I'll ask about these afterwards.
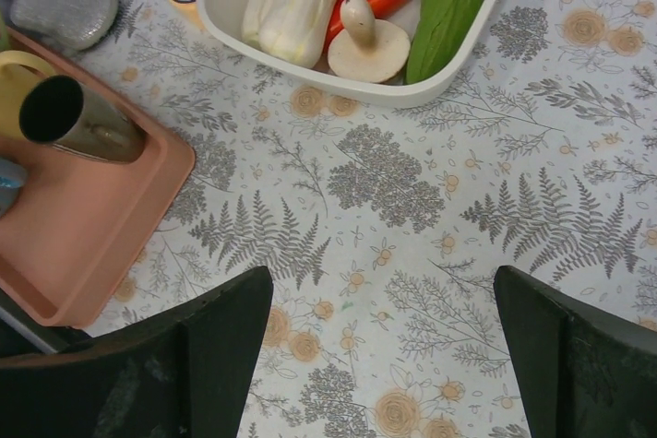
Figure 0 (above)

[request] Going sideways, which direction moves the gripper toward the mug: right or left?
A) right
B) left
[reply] B
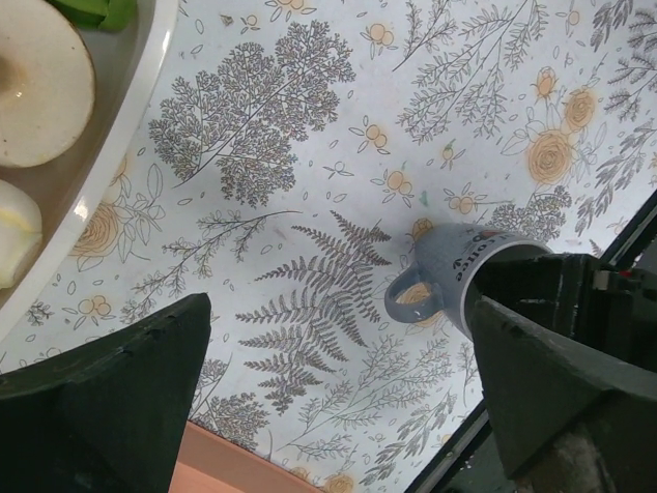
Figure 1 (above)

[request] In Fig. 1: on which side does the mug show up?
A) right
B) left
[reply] A
